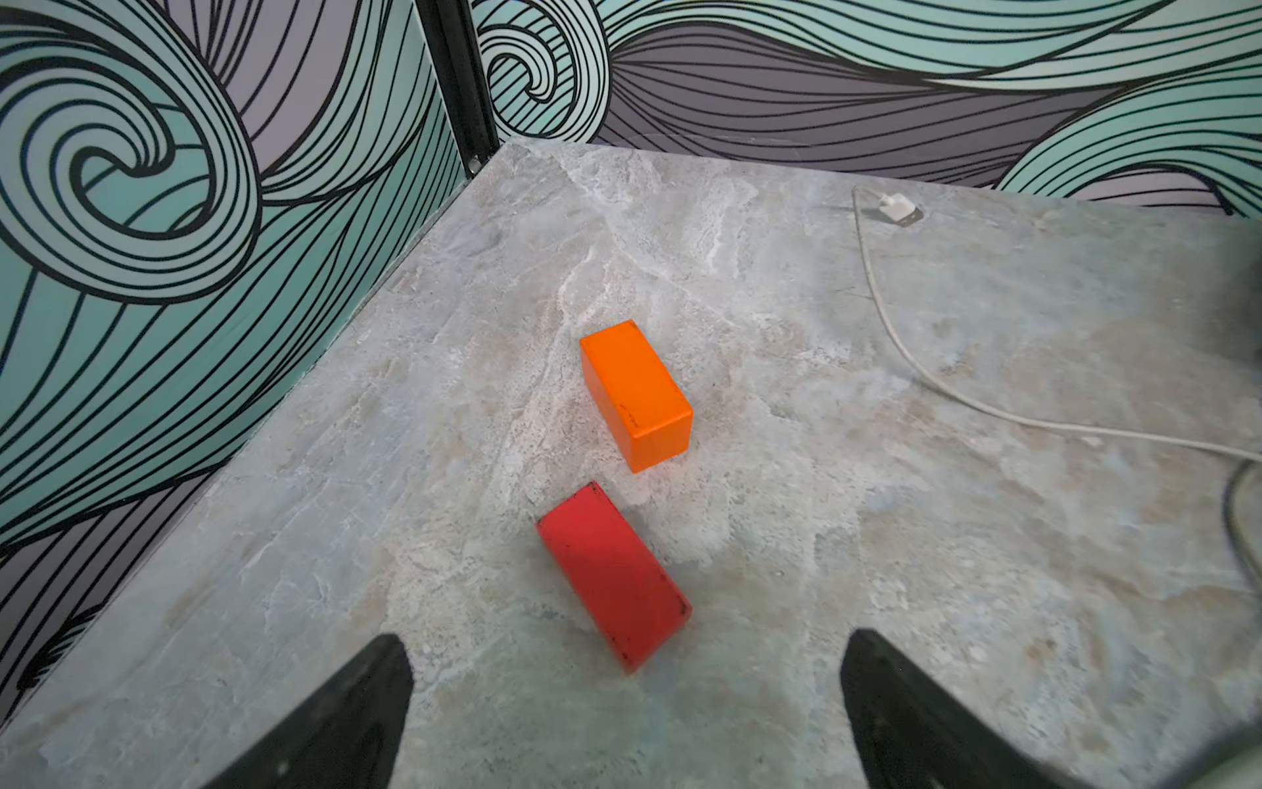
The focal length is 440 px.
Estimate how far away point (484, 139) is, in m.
0.42
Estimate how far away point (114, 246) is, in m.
0.20
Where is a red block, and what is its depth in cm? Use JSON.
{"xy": [633, 598], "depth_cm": 15.7}
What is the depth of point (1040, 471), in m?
0.20
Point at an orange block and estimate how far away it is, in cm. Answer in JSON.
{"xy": [641, 404], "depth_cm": 18.7}
